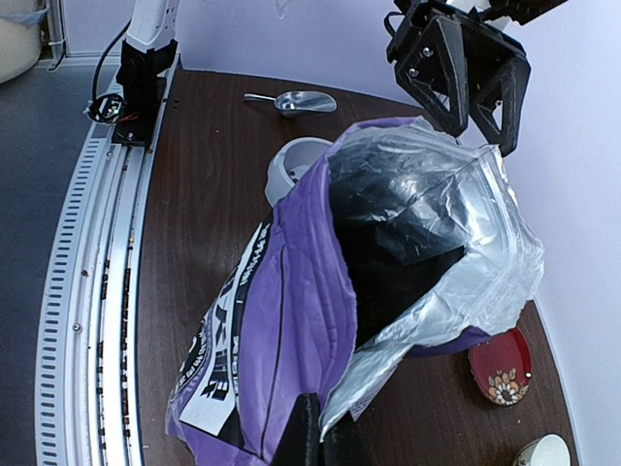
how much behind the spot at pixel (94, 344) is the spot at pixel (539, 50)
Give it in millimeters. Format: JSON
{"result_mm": 252}

